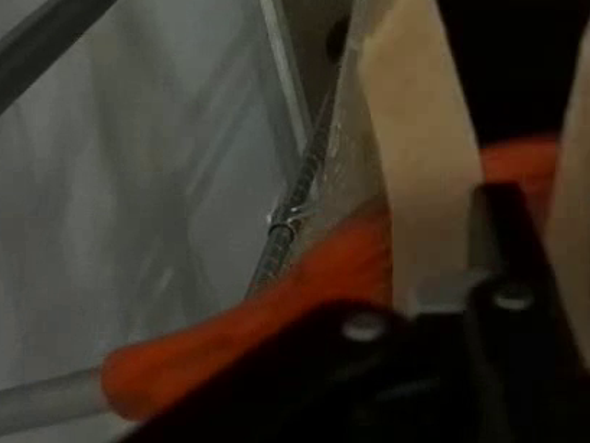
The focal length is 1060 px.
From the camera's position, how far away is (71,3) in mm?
629

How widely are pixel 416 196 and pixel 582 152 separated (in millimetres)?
28

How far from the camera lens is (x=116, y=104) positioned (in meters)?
1.051

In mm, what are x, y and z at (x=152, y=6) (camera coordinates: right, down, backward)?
(-157, -240, -1178)

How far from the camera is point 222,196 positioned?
1332 millimetres

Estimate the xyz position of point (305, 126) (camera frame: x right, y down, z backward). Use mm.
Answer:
(18, -157, -1723)

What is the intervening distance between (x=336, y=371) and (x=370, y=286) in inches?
2.27

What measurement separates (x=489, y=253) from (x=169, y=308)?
98.9 centimetres

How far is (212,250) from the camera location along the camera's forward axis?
127.3 centimetres

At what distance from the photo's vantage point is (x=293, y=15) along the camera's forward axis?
167.1 centimetres

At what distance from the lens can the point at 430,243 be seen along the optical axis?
0.169 meters

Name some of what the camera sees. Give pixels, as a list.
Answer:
- hook [517,159]

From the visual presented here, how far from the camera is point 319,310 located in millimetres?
124

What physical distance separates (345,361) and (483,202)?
5.4 centimetres

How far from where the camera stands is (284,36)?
167.2 cm
